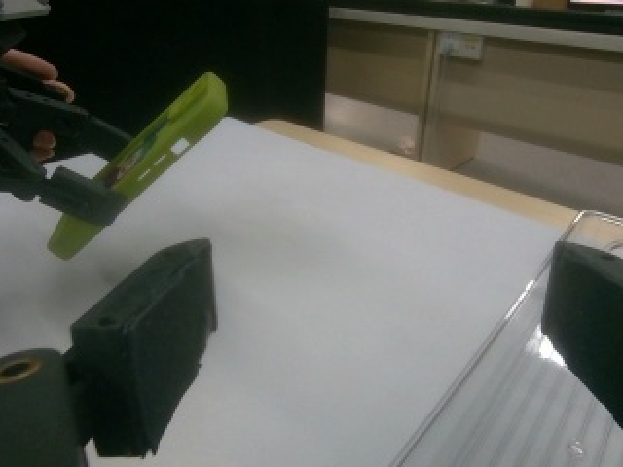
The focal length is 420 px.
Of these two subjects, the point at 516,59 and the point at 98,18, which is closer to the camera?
the point at 98,18

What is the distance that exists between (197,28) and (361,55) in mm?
802

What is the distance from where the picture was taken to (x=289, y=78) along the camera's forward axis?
154.7 cm

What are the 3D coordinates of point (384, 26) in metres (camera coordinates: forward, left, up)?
(1.733, -0.305, 0.860)

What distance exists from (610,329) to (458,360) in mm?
200

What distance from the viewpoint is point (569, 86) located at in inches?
54.21

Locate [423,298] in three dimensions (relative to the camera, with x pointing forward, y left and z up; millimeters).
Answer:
(313, -85, -49)

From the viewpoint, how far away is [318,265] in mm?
352

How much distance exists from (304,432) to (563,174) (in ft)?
7.48

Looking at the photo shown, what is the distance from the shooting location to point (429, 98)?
5.667ft

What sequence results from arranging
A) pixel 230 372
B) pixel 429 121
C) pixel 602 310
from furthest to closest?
pixel 429 121 → pixel 230 372 → pixel 602 310

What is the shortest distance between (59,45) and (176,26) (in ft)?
1.17

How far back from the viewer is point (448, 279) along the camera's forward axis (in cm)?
33.3

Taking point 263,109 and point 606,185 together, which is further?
point 606,185

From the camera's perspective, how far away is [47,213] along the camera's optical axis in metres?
0.43

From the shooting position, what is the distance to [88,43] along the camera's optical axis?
106.1 cm

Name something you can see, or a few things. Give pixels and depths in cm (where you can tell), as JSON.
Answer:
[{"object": "tray", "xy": [532, 409], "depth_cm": 22.7}, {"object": "case", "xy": [156, 131]}]

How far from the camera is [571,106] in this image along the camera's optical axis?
4.596ft
